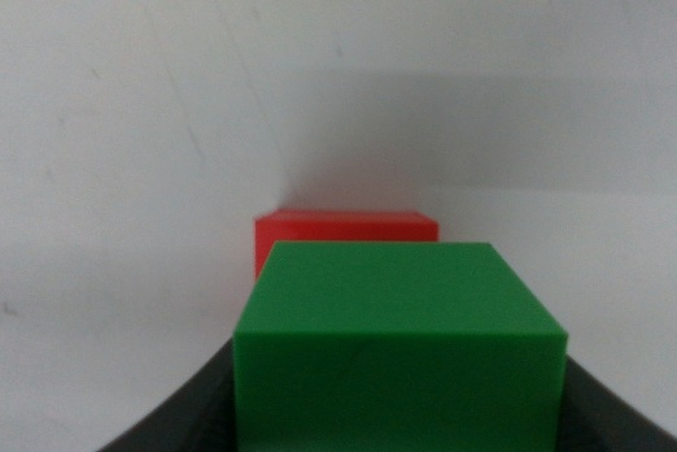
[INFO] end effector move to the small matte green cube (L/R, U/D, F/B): right by 0.2 centimetres, up by 2.2 centimetres and back by 1.7 centimetres
